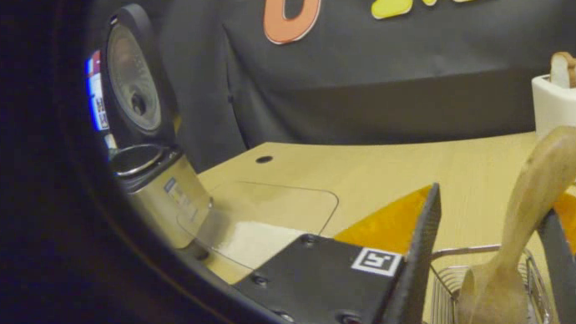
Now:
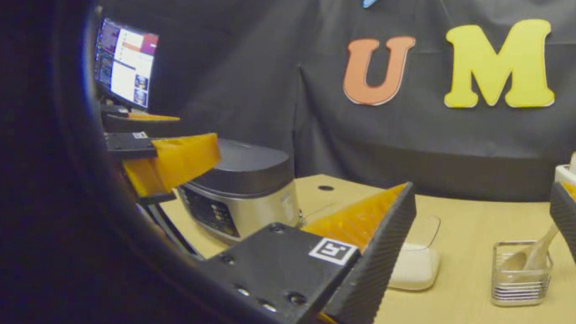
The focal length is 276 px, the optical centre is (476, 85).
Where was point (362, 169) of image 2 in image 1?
[303, 124]
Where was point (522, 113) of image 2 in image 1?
[474, 8]
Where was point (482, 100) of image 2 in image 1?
[418, 1]
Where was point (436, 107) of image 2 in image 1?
[363, 23]
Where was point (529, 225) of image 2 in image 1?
[507, 171]
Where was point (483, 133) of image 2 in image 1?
[426, 45]
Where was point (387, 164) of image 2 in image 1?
[326, 112]
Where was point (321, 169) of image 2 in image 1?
[267, 137]
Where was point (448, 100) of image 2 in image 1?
[376, 10]
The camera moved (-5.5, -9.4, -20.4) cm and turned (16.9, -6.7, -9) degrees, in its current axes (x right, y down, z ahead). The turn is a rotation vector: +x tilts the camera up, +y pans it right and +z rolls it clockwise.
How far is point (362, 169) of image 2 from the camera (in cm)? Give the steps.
Same point in image 1: (303, 124)
Lens distortion: too large to triangulate
Depth by eye ≈ 92.7 cm
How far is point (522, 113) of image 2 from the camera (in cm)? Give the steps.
Same point in image 1: (474, 8)
Lens distortion: too large to triangulate
Depth by eye ≈ 79.0 cm
